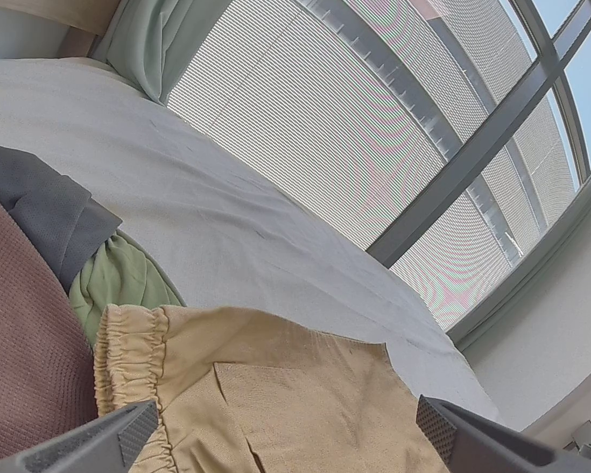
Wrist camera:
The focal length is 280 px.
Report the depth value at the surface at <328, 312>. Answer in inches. 18.9 inches.
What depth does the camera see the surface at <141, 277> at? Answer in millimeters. 192 millimeters.
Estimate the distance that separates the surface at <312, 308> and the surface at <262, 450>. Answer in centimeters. 31.4 centimeters.
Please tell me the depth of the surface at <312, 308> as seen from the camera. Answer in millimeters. 445 millimeters.
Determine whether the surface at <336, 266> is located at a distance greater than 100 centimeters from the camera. Nope.
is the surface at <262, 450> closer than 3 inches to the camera Nope.
